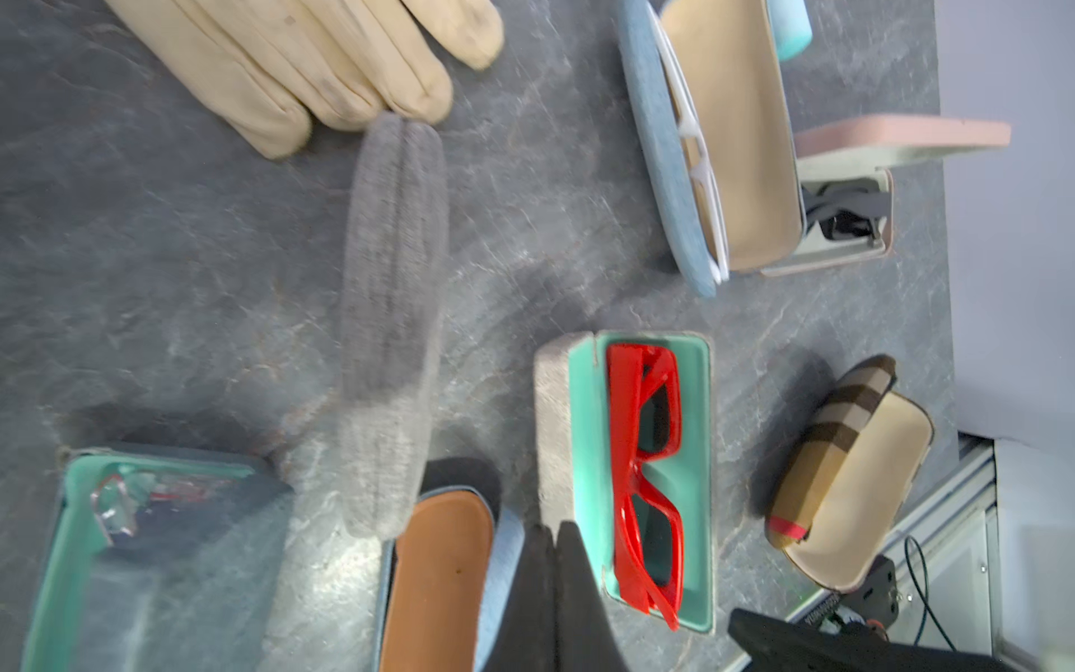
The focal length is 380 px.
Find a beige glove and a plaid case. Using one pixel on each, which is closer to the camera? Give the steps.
Beige glove: pixel (263, 57), depth ≈ 15.5 cm
Plaid case: pixel (841, 418), depth ≈ 26.4 cm
Compare the depths: 15.5 < 26.4
Closer: beige glove
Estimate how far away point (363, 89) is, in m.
0.167
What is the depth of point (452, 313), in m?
0.202
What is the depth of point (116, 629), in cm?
9.8
